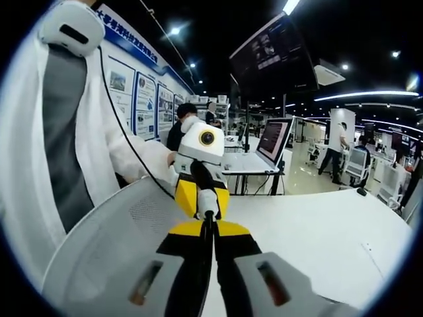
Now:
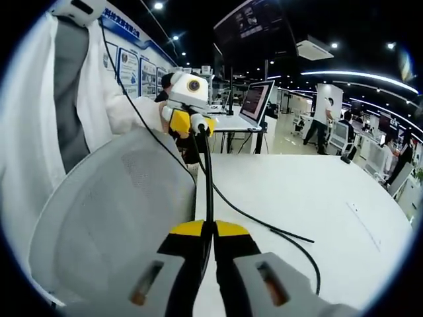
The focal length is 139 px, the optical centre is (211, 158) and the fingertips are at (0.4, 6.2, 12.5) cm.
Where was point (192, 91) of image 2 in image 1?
[205, 145]
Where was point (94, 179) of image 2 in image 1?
[100, 235]
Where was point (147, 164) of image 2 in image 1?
[154, 213]
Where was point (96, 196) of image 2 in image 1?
[101, 251]
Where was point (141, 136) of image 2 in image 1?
[149, 186]
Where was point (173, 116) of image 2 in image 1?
[178, 188]
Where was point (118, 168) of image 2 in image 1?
[125, 219]
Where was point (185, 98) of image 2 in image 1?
[197, 152]
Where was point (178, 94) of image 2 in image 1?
[189, 147]
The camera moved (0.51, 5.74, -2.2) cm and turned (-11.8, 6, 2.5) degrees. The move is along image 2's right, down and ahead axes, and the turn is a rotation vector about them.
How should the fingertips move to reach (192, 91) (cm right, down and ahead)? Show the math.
Same point in image 1: (205, 145)
Lens distortion: too large to triangulate
Depth ≈ 25.0 cm
Right of the camera ≈ -3.7 cm
Down from the camera ≈ -13.2 cm
From the fingertips = (right, down, depth) − fingertips = (-3.7, -13.2, 25.0) − (0.4, 6.2, 12.5) = (-4.1, -19.4, 12.5) cm
Between the fingers? no
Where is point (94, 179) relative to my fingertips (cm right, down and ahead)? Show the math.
Same point in image 1: (100, 235)
Lens distortion: too large to triangulate
Depth ≈ 14.6 cm
Right of the camera ≈ -16.8 cm
Down from the camera ≈ 3.0 cm
From the fingertips = (right, down, depth) − fingertips = (-16.8, 3.0, 14.6) − (0.4, 6.2, 12.5) = (-17.2, -3.2, 2.1) cm
Between the fingers? no
